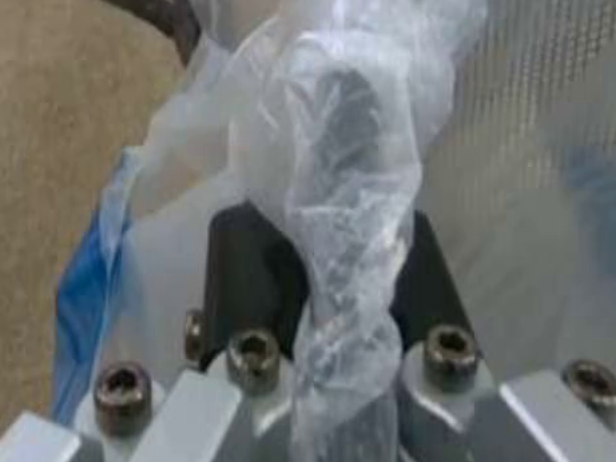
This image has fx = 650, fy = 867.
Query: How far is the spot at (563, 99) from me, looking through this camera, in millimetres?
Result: Approximately 222 millimetres.
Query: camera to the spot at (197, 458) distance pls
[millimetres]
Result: It's about 79 millimetres away.
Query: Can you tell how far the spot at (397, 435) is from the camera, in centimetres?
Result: Depth: 10.1 centimetres.
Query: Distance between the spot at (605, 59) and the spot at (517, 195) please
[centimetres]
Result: My estimate is 4.6 centimetres.
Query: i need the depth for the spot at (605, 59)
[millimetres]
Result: 212 millimetres from the camera.
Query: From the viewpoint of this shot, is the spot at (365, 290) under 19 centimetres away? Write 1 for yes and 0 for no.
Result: 1
